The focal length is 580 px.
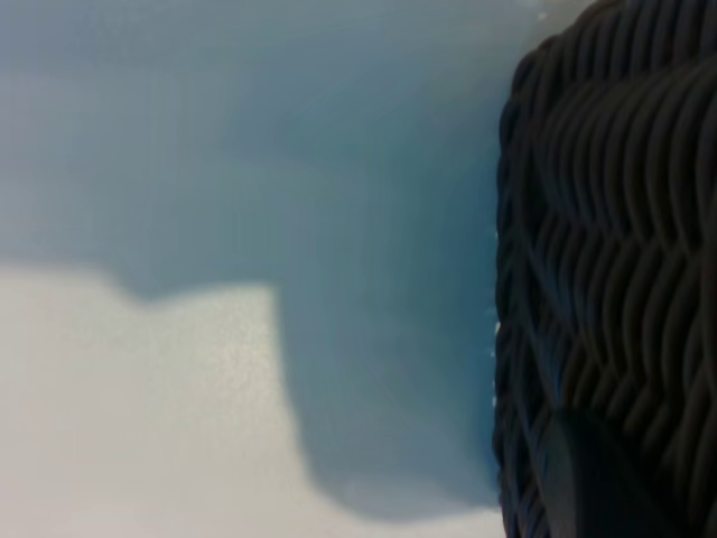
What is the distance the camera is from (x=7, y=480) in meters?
0.180
